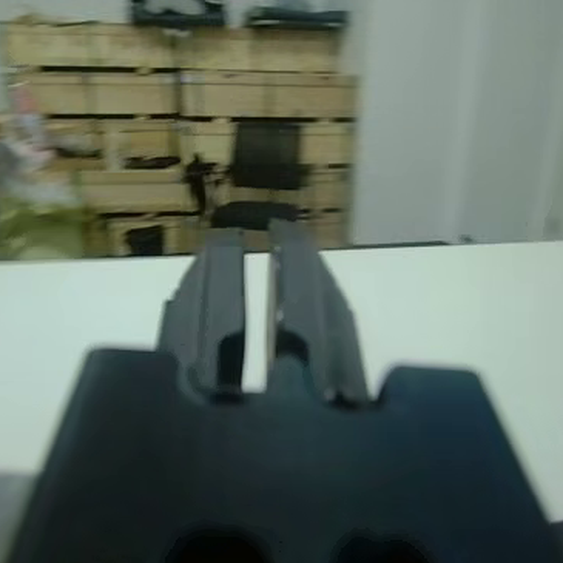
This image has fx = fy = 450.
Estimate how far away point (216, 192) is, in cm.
240.9
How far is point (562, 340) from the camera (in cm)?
45.7
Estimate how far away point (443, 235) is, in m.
2.606
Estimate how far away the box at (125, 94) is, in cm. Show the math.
Physical span: about 46.7 cm
Edge pixels: (90, 94), (175, 94)
Span in the image = 175 - 90 = 85 px
Distance from the camera = focal length * physical span / span in the image = 450 * 46.7 / 85 = 247.2 cm
